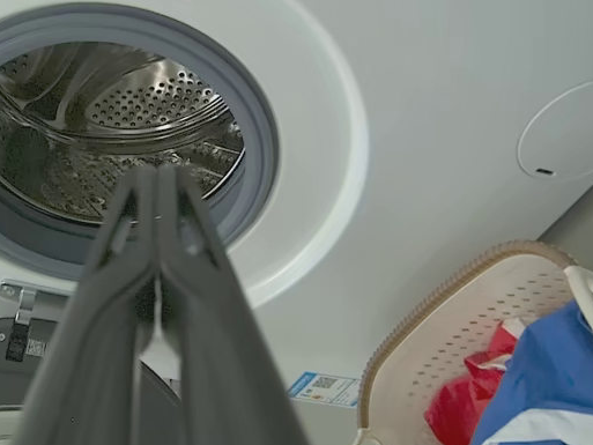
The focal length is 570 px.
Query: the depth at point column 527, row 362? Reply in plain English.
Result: Estimated at 522 mm.
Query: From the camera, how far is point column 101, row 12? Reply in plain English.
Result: The camera is 409 mm from point column 101, row 12.
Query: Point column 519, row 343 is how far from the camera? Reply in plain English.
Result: Looks like 525 mm.
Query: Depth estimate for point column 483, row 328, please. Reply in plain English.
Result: 632 mm or so.
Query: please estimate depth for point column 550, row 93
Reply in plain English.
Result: About 529 mm.
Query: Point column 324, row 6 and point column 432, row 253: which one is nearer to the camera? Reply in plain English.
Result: Point column 324, row 6 sits closer.
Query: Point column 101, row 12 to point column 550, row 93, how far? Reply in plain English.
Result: Close to 378 mm.
